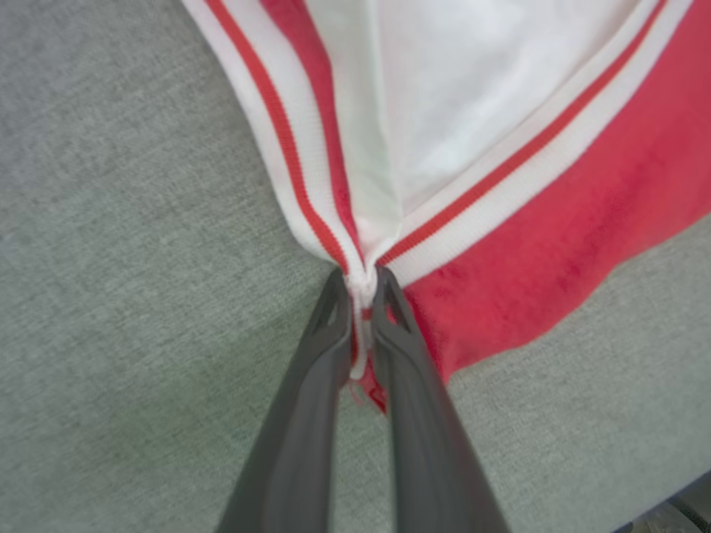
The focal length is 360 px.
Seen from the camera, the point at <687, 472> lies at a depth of 14.2 cm.
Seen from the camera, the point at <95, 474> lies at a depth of 10.4 cm.
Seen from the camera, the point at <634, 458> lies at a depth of 13.7 cm.
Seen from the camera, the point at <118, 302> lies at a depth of 9.3 cm.
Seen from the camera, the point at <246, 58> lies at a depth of 8.1 cm.
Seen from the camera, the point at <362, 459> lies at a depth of 11.6 cm.
